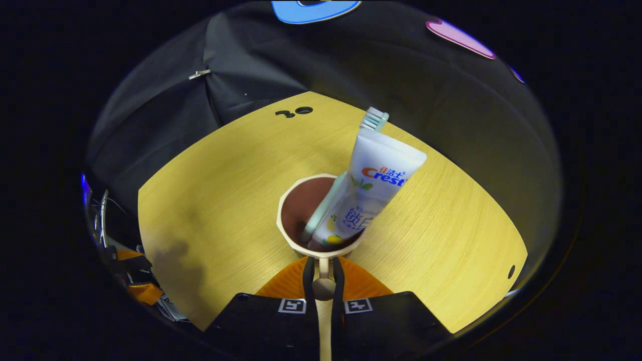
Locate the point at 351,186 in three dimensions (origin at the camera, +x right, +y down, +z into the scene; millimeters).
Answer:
(17, 1, 90)

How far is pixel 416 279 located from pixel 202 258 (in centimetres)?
35.2

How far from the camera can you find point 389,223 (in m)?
0.23

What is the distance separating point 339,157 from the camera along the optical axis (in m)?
0.32

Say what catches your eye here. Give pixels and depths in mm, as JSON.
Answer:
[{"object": "cup", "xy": [294, 208], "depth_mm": 142}, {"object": "toothpaste tube", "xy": [376, 185], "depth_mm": 80}]

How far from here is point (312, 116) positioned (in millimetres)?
417

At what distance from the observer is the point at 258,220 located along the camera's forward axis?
244 millimetres

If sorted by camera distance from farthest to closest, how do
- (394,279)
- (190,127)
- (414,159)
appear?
(190,127), (394,279), (414,159)

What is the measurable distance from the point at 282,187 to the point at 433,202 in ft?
0.92

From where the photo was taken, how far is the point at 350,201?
0.09 meters

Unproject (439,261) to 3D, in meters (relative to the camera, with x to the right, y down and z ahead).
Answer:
(0.190, 0.140, 0.178)

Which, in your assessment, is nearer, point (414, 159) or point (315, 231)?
point (414, 159)

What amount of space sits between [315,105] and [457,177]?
46.2cm

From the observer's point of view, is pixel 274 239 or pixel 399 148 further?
pixel 274 239

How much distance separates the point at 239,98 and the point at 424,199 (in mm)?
836

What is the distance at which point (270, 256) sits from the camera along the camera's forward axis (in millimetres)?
207

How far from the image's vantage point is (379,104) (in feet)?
1.17

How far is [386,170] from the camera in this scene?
0.07 metres
